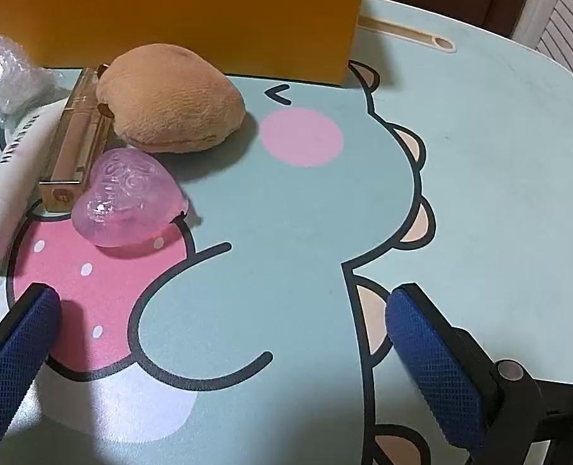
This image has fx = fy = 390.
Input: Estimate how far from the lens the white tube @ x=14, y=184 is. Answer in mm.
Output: Roughly 111 millimeters.
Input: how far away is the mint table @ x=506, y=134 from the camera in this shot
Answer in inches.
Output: Roughly 7.2 inches.
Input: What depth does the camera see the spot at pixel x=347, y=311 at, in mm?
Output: Roughly 123 millimeters.
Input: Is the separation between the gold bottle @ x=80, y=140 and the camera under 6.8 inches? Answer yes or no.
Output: Yes.
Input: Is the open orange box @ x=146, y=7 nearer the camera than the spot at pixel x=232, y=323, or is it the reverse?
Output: The spot at pixel x=232, y=323.
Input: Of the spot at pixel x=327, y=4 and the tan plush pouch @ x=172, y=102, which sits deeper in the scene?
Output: The spot at pixel x=327, y=4.
